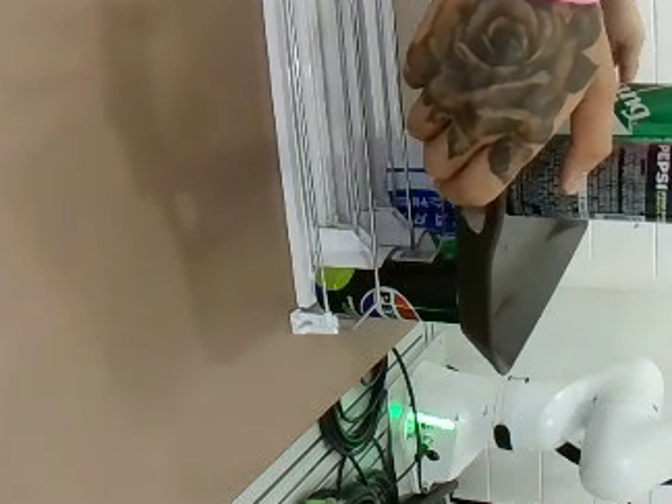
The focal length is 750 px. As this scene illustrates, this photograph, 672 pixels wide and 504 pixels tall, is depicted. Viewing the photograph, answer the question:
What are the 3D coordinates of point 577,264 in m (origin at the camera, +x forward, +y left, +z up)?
(2.095, -0.696, -0.034)

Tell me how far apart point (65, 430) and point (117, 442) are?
44mm

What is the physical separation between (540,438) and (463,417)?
12.1 centimetres

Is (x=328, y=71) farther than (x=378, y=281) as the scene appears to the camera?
Yes

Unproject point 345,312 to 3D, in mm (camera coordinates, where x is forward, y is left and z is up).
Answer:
(601, -7, -48)

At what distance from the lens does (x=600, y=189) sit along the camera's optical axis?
592 millimetres

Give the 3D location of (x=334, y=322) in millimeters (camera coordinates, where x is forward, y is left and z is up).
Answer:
(602, 1, -56)

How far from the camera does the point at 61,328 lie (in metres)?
0.399

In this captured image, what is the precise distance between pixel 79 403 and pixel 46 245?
92 millimetres

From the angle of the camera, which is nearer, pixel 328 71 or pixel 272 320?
pixel 272 320

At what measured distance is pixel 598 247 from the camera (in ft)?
6.721

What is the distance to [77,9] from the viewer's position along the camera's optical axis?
394 millimetres

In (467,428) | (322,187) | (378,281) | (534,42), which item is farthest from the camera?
(467,428)

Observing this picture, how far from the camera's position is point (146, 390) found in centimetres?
46.1

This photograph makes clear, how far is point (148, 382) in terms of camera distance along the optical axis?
1.518 ft

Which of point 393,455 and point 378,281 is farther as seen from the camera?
point 393,455

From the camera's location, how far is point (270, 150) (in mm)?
571

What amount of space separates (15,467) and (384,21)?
1.727 feet

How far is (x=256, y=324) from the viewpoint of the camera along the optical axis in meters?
0.566

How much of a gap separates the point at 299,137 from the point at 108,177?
0.659 feet

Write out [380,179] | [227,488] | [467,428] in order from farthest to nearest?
[467,428]
[380,179]
[227,488]

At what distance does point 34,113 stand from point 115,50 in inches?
2.86

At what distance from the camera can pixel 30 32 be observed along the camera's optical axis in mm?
366
